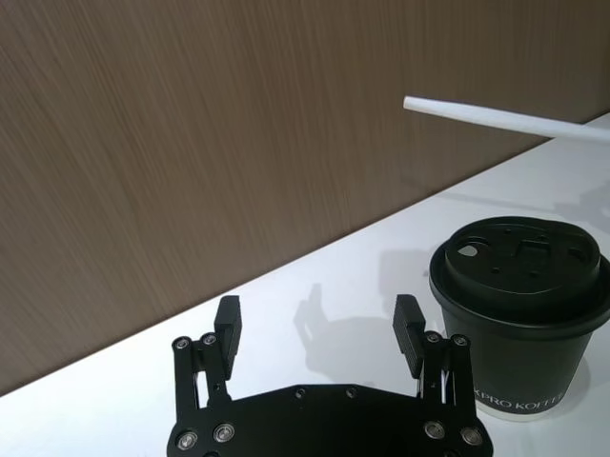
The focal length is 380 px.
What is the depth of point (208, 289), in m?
0.404
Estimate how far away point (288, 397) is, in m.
0.105
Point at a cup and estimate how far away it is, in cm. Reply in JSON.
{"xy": [519, 285], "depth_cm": 17.8}
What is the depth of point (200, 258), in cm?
38.4
